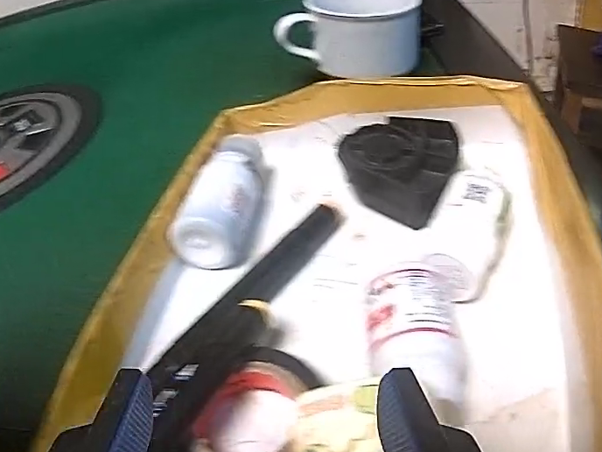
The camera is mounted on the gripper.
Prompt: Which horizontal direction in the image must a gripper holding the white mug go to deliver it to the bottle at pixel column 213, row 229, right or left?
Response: left

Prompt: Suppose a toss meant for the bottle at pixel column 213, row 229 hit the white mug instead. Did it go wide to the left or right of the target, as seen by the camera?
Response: right

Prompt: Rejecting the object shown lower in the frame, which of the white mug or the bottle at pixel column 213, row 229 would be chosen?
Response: the white mug

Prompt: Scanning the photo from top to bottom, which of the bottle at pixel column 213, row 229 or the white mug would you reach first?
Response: the white mug

